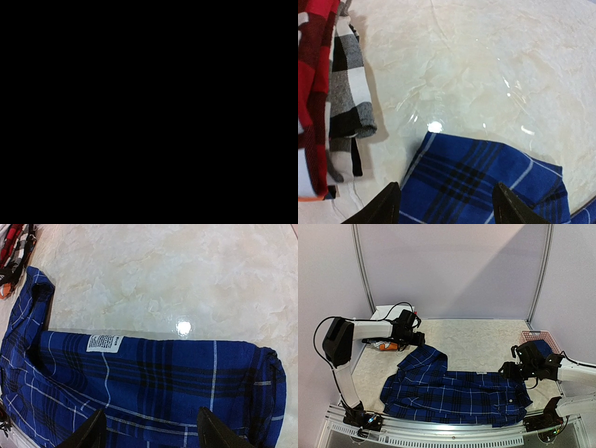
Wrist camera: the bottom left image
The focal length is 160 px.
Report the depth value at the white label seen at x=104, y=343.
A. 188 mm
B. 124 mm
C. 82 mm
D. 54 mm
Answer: A
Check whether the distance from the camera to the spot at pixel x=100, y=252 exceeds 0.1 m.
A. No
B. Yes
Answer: B
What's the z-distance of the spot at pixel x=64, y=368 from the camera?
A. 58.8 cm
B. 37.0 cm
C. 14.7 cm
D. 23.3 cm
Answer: D
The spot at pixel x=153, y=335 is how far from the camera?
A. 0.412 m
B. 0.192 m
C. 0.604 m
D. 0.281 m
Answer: B
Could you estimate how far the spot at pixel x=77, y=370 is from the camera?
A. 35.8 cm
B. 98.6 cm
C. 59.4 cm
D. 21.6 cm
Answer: D
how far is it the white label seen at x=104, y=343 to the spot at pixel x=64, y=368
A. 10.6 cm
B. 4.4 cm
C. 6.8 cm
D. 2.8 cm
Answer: A
